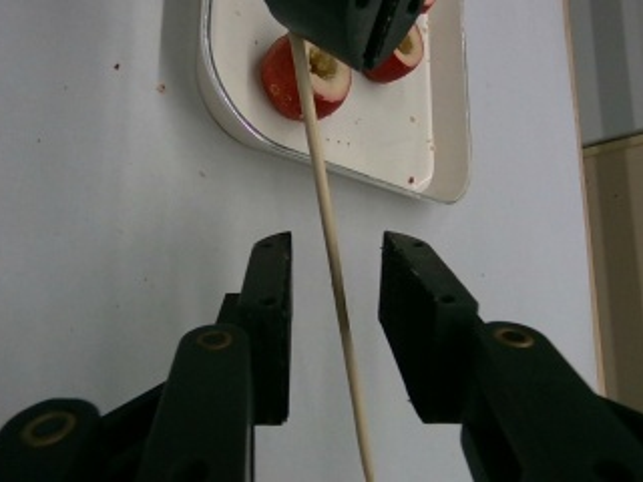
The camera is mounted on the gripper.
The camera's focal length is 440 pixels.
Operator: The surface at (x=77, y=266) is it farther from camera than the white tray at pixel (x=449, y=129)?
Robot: No
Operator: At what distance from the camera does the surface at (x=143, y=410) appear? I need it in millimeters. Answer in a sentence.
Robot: From the viewpoint of this photo, the surface at (x=143, y=410) is 62 mm away.
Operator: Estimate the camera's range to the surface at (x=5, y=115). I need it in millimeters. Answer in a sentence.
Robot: From where the picture was taken, the surface at (x=5, y=115) is about 100 mm away.
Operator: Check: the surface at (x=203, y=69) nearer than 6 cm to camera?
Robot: No
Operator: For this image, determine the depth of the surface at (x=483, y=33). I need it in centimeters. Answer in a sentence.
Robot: Relative to the camera, the surface at (x=483, y=33) sits at a depth of 30.0 cm.
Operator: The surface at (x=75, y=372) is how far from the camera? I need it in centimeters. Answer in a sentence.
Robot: From the lens, the surface at (x=75, y=372) is about 10.5 cm away.
